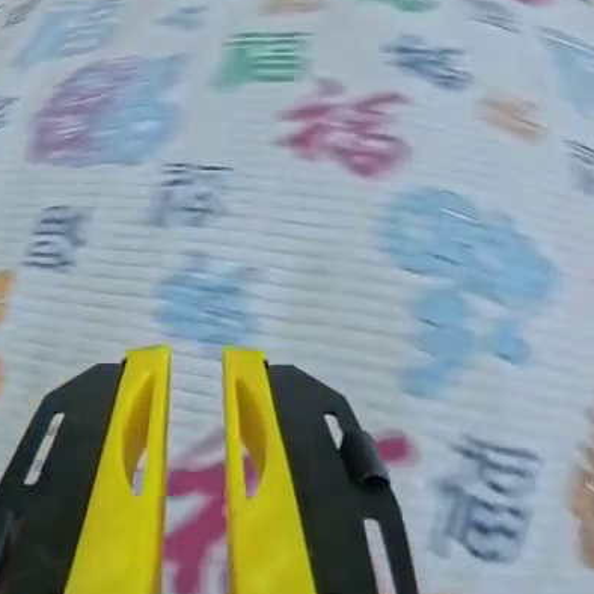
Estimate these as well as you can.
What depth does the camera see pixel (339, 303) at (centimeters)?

37.0

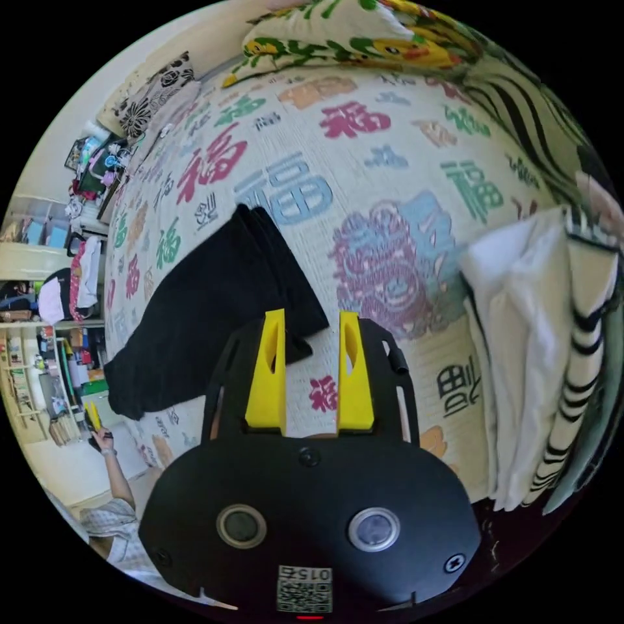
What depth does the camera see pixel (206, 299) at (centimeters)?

31.2

